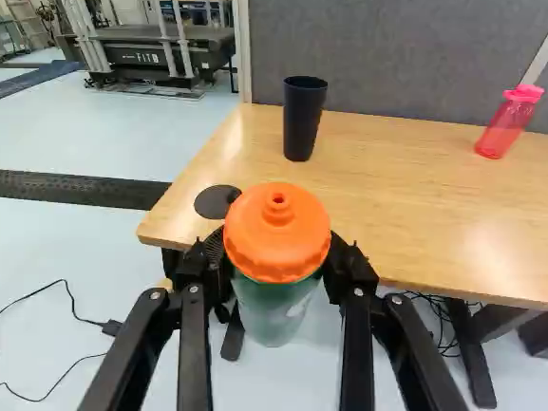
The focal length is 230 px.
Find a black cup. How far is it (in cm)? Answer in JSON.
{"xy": [303, 120], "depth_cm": 46.5}
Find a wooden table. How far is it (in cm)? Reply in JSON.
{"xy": [389, 193], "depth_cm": 46.6}
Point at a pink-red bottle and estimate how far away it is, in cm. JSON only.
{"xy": [508, 121], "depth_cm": 51.5}
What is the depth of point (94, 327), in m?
0.88
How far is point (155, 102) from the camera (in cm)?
266.0
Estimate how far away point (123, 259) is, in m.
1.11
